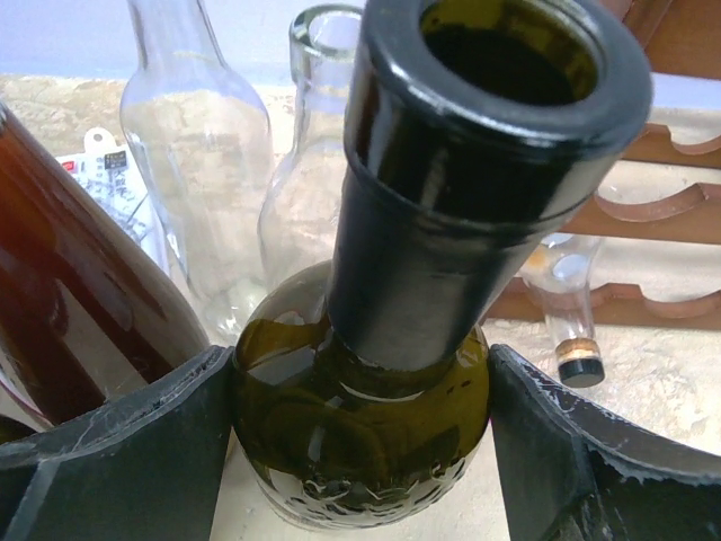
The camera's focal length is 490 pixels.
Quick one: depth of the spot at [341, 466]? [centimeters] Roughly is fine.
11cm.

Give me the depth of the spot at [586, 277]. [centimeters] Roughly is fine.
35cm.

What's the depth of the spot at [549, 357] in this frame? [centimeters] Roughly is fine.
37cm.

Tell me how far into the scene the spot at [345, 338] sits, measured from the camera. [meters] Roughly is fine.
0.09m.

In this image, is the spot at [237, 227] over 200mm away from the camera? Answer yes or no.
Yes.

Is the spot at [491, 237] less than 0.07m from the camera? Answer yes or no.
Yes.

